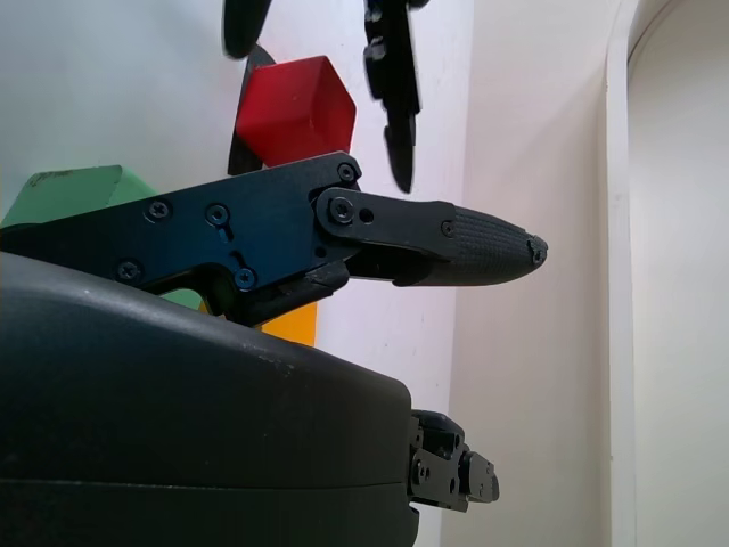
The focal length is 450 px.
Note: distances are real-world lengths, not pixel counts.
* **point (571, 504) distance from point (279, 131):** 74 centimetres
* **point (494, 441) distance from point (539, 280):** 28 centimetres
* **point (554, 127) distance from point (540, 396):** 49 centimetres
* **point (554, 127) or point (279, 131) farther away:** Point (554, 127)
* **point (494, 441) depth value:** 75 centimetres
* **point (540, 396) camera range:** 75 centimetres
